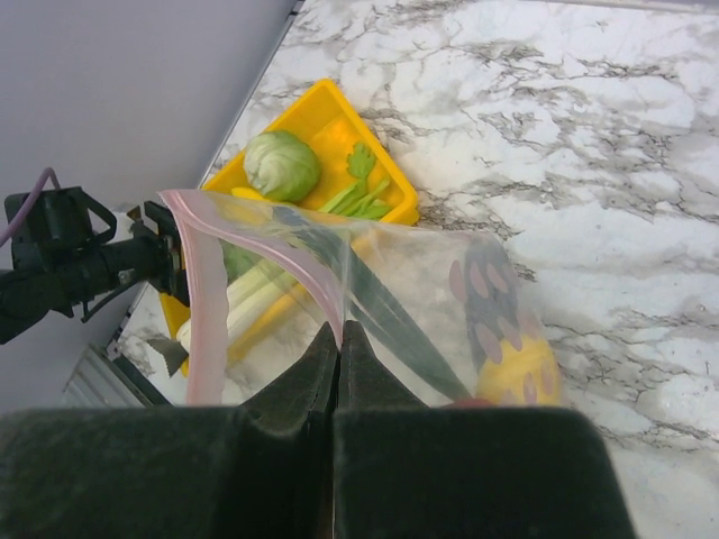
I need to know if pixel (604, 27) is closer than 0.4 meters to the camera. No.
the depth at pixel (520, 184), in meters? ~0.494 meters.
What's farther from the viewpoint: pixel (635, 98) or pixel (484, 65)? Pixel (484, 65).
